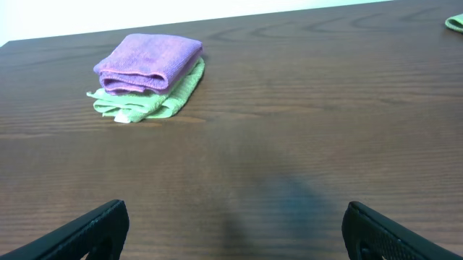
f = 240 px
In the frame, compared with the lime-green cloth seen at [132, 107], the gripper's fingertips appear lower.
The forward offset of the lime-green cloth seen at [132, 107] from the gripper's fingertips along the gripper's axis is 22 centimetres.
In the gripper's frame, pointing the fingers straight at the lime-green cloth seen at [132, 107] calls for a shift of 13 centimetres left and 4 centimetres down.
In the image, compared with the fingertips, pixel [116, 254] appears lower.
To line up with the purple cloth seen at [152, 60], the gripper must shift left.
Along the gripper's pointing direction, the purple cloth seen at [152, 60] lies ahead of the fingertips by 25 centimetres.
